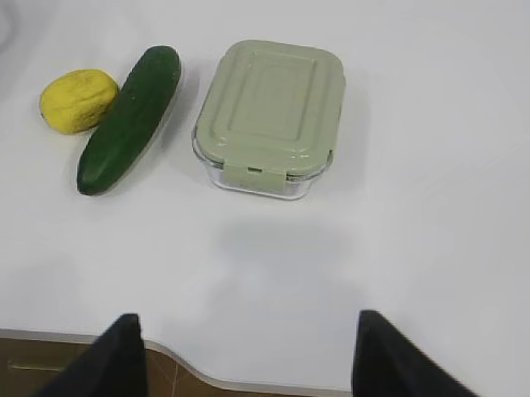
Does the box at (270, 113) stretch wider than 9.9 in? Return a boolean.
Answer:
false
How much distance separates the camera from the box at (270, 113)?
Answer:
15.6 in
